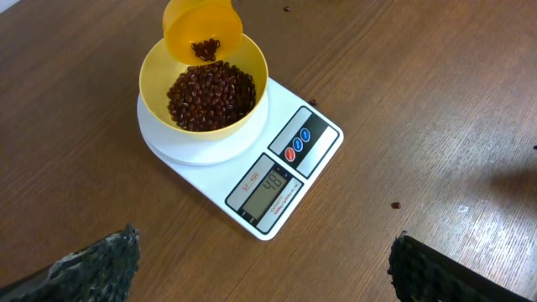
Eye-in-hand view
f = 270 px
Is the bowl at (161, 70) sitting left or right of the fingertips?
left
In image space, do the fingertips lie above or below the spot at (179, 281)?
above
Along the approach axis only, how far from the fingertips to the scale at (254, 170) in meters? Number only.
0.181
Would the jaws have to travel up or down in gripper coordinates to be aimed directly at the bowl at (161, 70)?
up
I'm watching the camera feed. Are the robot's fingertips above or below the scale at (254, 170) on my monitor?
below
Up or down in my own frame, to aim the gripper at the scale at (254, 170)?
down
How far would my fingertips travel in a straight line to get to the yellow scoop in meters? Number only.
0.182
